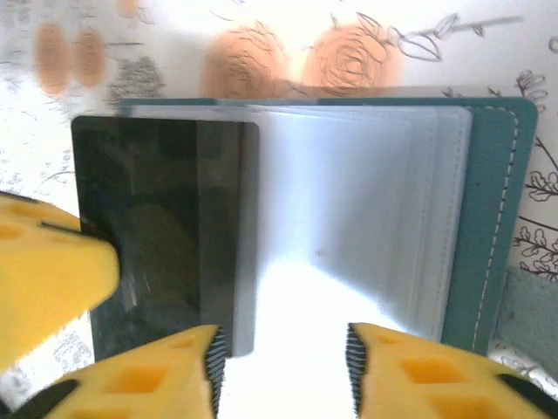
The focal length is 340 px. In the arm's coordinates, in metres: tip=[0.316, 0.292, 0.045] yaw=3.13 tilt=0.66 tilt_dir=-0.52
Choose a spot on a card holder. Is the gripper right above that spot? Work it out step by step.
Card holder: pixel (493, 218)
Going straight down, the gripper lands at: (321, 311)
Gap right in the image ≈ 0.046 m
Gap up in the image ≈ 0.034 m
Image right, in the arm's axes = (cos(yaw), sin(yaw)) = (cos(3.13), sin(3.13)) = (-1.000, 0.012)
Image up, in the arm's axes = (-sin(yaw), cos(yaw)) = (-0.012, -1.000)
Move = gap right × image right + gap up × image up = 0.046 × (-1.000, 0.012) + 0.034 × (-0.012, -1.000) = (-0.046, -0.033) m
Goal = tip + move = (0.316, 0.292) + (-0.046, -0.033) = (0.270, 0.259) m
Length of the move = √((-0.046)² + (-0.033)²) = 0.057 m
Lined up (within 0.02 m)? 0.057 ≥ 0.02, so no
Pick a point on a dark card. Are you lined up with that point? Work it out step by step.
Dark card: pixel (139, 228)
Going straight down, the gripper lands at: (321, 311)
Gap right in the image ≈ -0.043 m
Gap up in the image ≈ 0.028 m
Image right, in the arm's axes = (cos(yaw), sin(yaw)) = (cos(3.13), sin(3.13)) = (-1.000, 0.012)
Image up, in the arm's axes = (-sin(yaw), cos(yaw)) = (-0.012, -1.000)
Move = gap right × image right + gap up × image up = -0.043 × (-1.000, 0.012) + 0.028 × (-0.012, -1.000) = (0.043, -0.029) m
Goal = tip + move = (0.316, 0.292) + (0.043, -0.029) = (0.359, 0.263) m
Length of the move = √(0.043² + (-0.029)²) = 0.052 m
Lined up (within 0.02 m)? 0.052 ≥ 0.02, so no
